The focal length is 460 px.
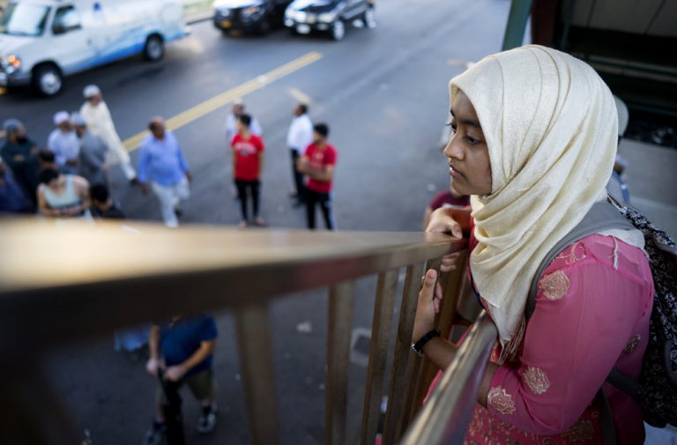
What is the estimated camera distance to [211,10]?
57.5 feet

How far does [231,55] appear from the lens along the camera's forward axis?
13.9 metres

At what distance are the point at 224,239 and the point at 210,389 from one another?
380 centimetres

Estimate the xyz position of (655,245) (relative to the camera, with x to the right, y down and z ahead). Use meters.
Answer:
(0.93, 0.07, 1.35)

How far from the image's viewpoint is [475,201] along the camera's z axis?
1667 millimetres

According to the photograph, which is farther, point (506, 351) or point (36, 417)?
point (506, 351)

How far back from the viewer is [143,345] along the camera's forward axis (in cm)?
466

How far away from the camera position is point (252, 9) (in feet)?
47.9

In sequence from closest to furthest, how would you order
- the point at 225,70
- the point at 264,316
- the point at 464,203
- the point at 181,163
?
the point at 264,316 < the point at 464,203 < the point at 181,163 < the point at 225,70

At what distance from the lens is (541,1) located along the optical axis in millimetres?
3518

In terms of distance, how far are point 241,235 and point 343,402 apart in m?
0.64

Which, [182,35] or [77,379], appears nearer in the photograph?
[77,379]

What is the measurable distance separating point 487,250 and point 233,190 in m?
6.84

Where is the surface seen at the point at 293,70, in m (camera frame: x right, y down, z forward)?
(-1.24, -4.23, 12.85)

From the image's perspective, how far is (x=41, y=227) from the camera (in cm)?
33

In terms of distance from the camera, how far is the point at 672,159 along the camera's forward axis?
4180 millimetres

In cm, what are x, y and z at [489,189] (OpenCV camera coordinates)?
(46, -10, 140)

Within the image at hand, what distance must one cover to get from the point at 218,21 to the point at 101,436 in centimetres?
1378

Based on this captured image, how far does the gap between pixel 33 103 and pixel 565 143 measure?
1245 centimetres

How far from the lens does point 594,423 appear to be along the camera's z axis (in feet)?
4.67

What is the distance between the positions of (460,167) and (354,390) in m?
3.50

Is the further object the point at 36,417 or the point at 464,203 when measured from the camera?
the point at 464,203

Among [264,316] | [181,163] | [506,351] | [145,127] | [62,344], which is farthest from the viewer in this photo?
[145,127]
